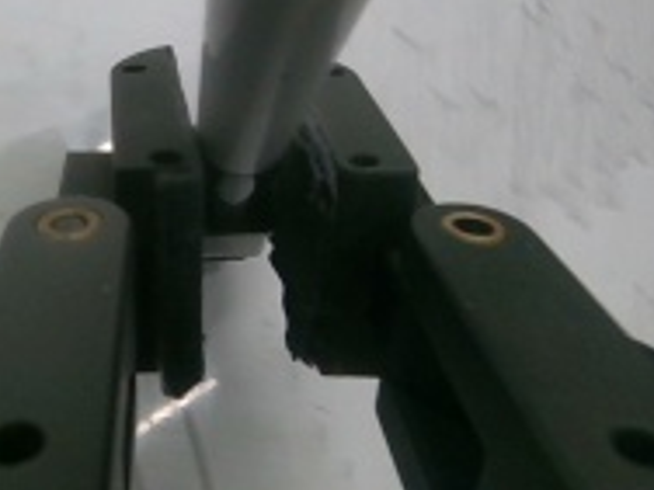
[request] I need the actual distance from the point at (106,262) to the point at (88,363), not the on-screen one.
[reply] 14 millimetres.
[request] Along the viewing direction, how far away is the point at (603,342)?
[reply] 70 millimetres.
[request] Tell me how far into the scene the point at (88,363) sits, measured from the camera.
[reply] 59 millimetres.
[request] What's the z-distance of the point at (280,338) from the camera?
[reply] 128 millimetres.
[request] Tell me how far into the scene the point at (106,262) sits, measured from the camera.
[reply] 71 millimetres.
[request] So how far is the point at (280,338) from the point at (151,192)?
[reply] 51 millimetres.
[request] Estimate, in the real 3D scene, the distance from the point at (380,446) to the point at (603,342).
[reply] 75 millimetres.
